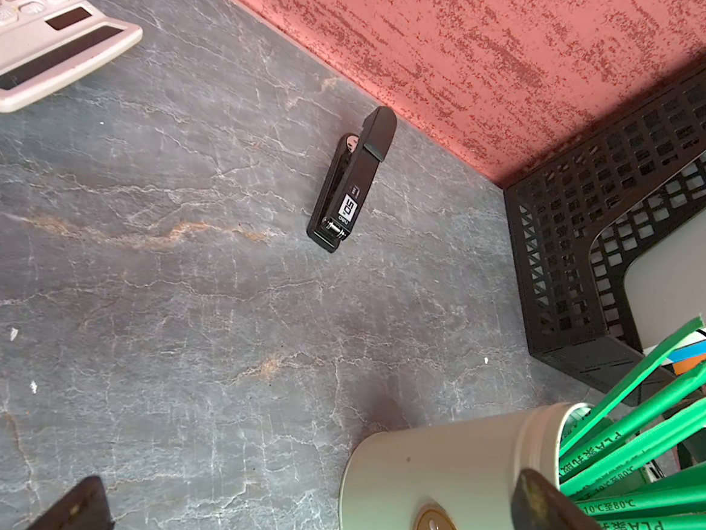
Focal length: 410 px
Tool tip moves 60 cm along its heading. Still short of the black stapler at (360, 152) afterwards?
No.
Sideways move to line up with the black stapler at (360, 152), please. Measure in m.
Right 0.048 m.
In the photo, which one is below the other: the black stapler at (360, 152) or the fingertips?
The fingertips.
